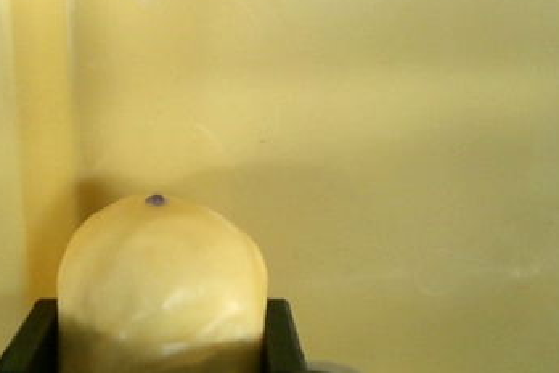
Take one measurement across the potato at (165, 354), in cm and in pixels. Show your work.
Real size ≈ 4.4 cm
Endpoints: (60, 341), (260, 366)
Apparent size = sqrt((260 - 60)^2 + (366 - 341)^2) = 202 px
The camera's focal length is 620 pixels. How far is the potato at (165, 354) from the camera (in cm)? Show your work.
Depth = focal length * real size / apparent size = 620 * 4.4 / 202 = 13.5 cm
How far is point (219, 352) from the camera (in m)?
0.129
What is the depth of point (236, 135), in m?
0.188
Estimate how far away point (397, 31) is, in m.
0.183
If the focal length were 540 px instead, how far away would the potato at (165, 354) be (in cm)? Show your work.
Depth = focal length * real size / apparent size = 540 * 4.4 / 202 = 11.8 cm
